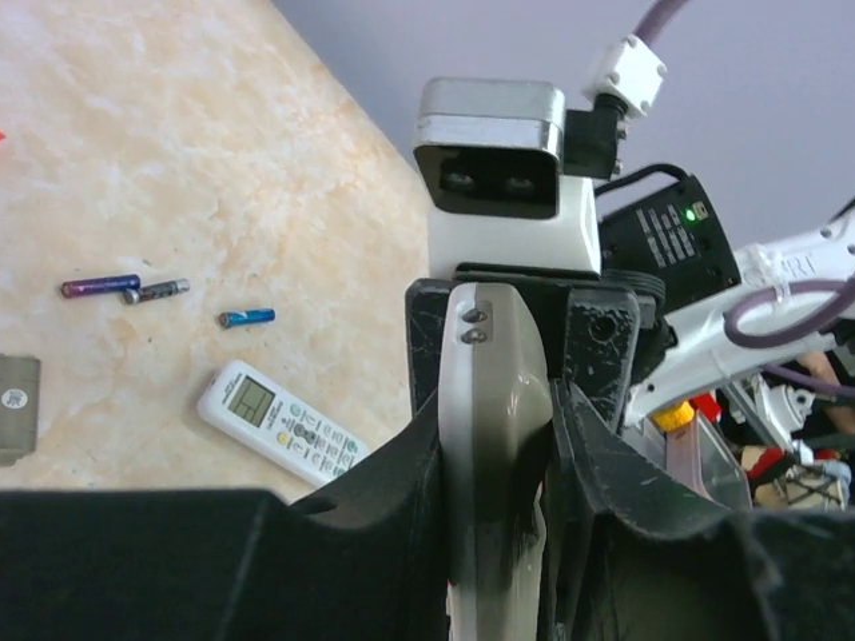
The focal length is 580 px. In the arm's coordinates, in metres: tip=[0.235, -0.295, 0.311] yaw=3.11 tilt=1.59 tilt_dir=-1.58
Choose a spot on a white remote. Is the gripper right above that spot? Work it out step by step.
White remote: pixel (246, 406)
Going straight down, the gripper lands at: (93, 614)
Offset right in the image ≈ 0.030 m
Offset up in the image ≈ 0.136 m
Image right, in the arm's axes = (cos(yaw), sin(yaw)) = (cos(3.11), sin(3.11)) = (-1.000, 0.032)
Image up, in the arm's axes = (-sin(yaw), cos(yaw)) = (-0.032, -1.000)
Move = offset right · image right + offset up · image up = 0.030 · (-1.000, 0.032) + 0.136 · (-0.032, -1.000) = (-0.034, -0.135) m
New position = tip + move = (0.235, -0.295) + (-0.034, -0.135) = (0.201, -0.430) m
Length of the move = √((-0.034)² + (-0.135)²) = 0.139 m
Lined up (within 0.02 m)? 0.139 ≥ 0.02, so no
